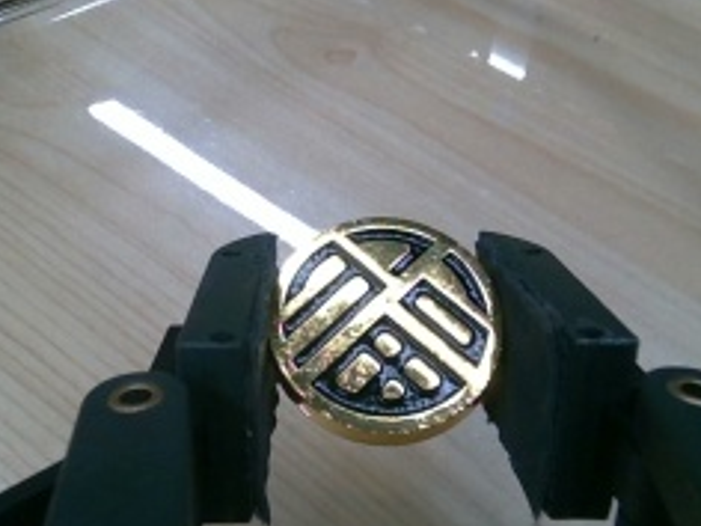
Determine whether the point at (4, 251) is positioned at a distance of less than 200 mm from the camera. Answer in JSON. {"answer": true}
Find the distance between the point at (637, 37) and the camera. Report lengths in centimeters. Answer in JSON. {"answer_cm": 19.8}
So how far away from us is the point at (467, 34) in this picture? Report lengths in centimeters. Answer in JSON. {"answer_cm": 19.7}
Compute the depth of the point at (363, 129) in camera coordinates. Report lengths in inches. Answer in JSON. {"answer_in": 7.1}
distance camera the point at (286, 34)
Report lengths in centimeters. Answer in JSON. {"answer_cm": 19.6}
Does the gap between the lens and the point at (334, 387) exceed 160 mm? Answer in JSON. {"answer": false}
